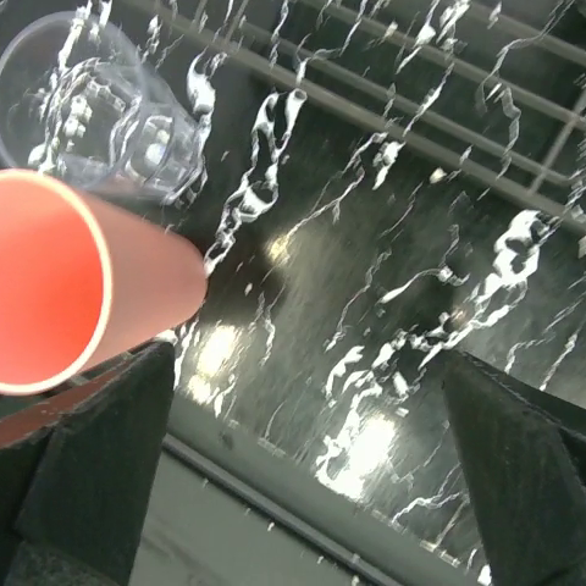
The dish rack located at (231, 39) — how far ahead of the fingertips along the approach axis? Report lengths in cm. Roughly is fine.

23

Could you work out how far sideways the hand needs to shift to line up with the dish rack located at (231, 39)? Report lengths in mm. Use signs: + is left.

48

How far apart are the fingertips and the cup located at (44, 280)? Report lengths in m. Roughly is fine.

0.16

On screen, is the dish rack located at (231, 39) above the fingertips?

yes

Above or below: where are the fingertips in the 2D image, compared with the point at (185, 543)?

above

